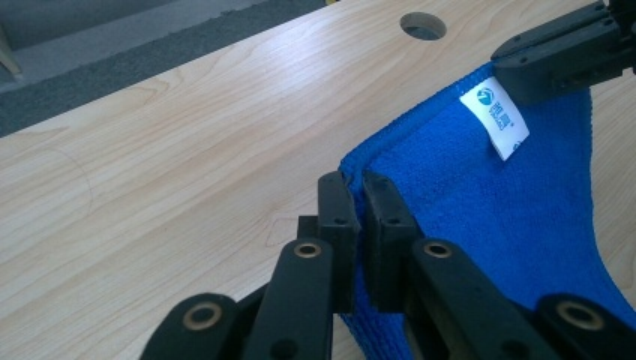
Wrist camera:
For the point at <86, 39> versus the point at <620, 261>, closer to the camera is the point at <620, 261>.
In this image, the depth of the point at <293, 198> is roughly 22.5cm.
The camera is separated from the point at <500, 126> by 13.2cm.
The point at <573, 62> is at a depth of 11.9cm.
